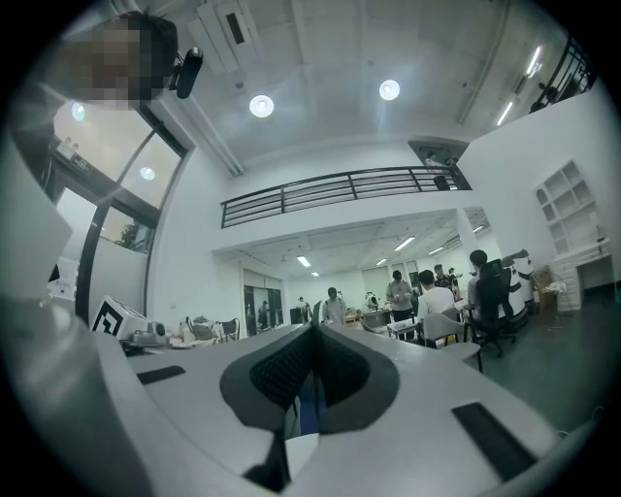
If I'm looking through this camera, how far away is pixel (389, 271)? Approx. 23.8 ft.
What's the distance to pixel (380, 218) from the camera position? Approx. 9.0 ft.
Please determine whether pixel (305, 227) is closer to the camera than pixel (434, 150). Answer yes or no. Yes.
